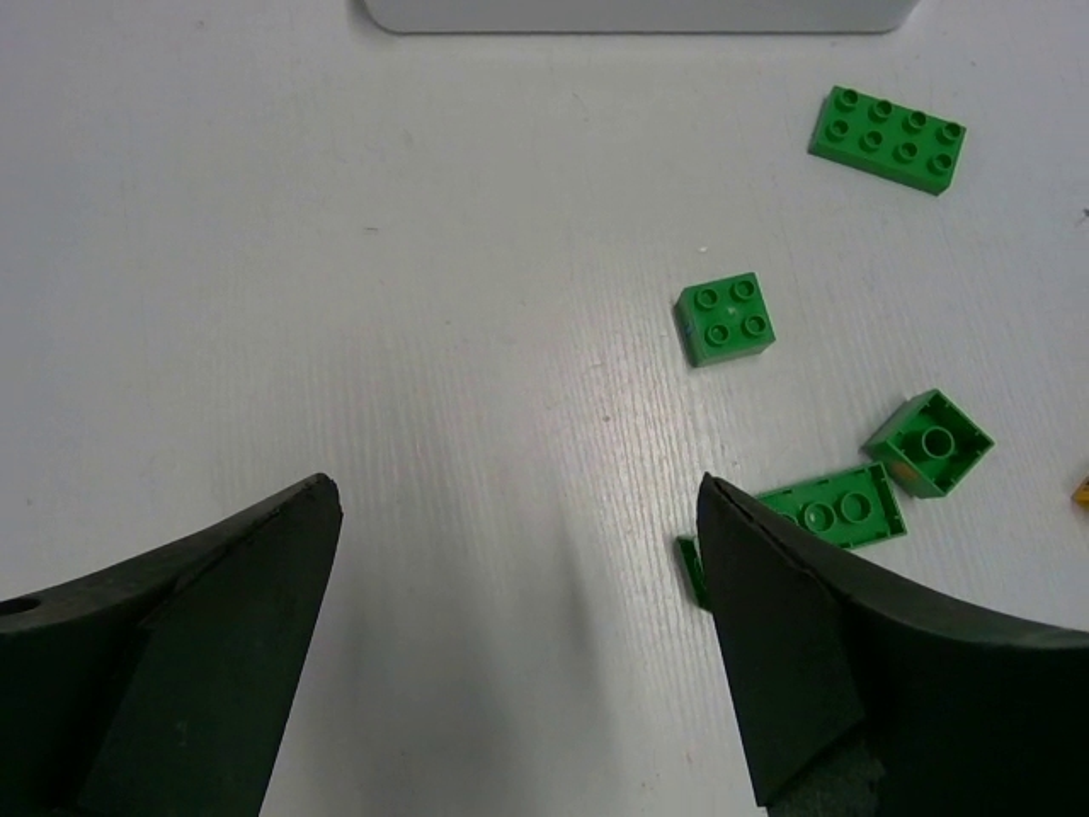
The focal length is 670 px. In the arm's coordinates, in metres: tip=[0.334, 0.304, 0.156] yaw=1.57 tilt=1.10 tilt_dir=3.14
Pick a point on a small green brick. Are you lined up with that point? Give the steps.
Small green brick: at (906, 145)
Going straight down, the gripper lands at: (525, 524)
Gap right in the picture ≈ 0.170 m
Gap up in the picture ≈ 0.170 m
Picture right, in the arm's axes = (cos(yaw), sin(yaw)) = (cos(1.57), sin(1.57)) = (0.001, 1.000)
Picture up, in the arm's axes = (-sin(yaw), cos(yaw)) = (-1.000, 0.001)
Move = gap right * picture right + gap up * picture up = 0.170 * (0.001, 1.000) + 0.170 * (-1.000, 0.001) = (-0.170, 0.170) m
New position = tip + move = (0.334, 0.304) + (-0.170, 0.170) = (0.164, 0.474) m
Distance to move = sqrt((-0.170)^2 + 0.170^2) = 0.240 m
Lined up (within 0.02 m)? 0.240 >= 0.02, so no
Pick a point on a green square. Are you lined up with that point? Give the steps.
Green square: at (724, 322)
Going straight down, the gripper lands at: (525, 524)
Gap right in the picture ≈ 0.081 m
Gap up in the picture ≈ 0.082 m
Picture right, in the arm's axes = (cos(yaw), sin(yaw)) = (cos(1.57), sin(1.57)) = (0.001, 1.000)
Picture up, in the arm's axes = (-sin(yaw), cos(yaw)) = (-1.000, 0.001)
Move = gap right * picture right + gap up * picture up = 0.081 * (0.001, 1.000) + 0.082 * (-1.000, 0.001) = (-0.082, 0.081) m
New position = tip + move = (0.334, 0.304) + (-0.082, 0.081) = (0.252, 0.385) m
Distance to move = sqrt((-0.082)^2 + 0.081^2) = 0.115 m
Lined up (within 0.02 m)? 0.115 >= 0.02, so no
